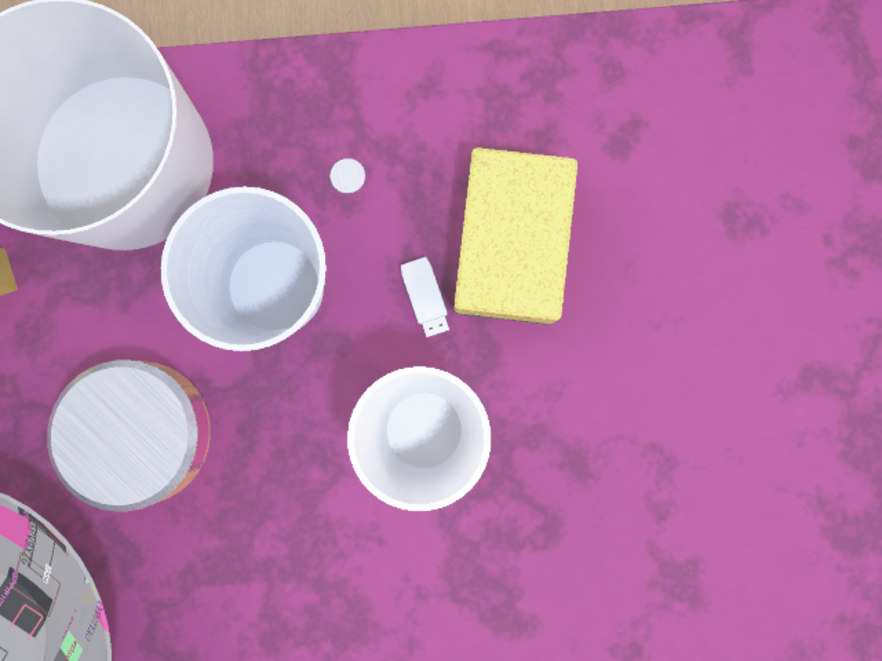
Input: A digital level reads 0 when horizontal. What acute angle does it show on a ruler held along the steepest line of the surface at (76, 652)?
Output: 40 deg
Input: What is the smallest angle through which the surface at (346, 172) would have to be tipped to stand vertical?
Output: 90 deg
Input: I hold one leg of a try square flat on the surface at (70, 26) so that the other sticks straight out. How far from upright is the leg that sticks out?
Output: 86 deg
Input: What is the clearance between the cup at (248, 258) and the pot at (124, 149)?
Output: 1.8 cm
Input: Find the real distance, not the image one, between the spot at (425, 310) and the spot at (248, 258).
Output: 11.1 cm
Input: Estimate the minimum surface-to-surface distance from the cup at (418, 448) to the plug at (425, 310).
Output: 2.9 cm
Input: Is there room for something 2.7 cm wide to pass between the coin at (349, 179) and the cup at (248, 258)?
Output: yes
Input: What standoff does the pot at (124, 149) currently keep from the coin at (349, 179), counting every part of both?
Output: 7.2 cm
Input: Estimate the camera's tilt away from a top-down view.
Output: 4 deg
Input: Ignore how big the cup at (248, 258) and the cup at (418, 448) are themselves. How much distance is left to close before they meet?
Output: 4.7 cm
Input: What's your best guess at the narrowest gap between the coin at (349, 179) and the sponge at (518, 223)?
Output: 6.3 cm
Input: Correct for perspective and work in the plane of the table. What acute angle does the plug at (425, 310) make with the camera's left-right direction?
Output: 71 deg
